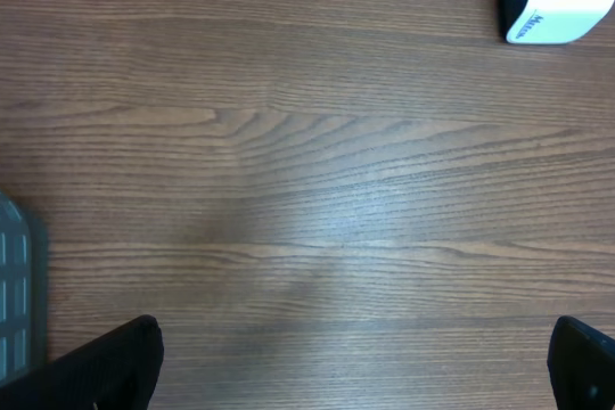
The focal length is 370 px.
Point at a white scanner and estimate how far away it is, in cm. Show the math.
Location: (543, 22)
Endpoints: (503, 22), (598, 22)
Apparent size = 598 - 503 = 95 px
Actual size ≈ 8.9 cm
Distance = focal length * actual size / apparent size = 370 * 8.9 / 95 = 34.7 cm
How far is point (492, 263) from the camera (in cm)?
36.3
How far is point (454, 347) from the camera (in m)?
0.35
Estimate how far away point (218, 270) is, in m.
0.33
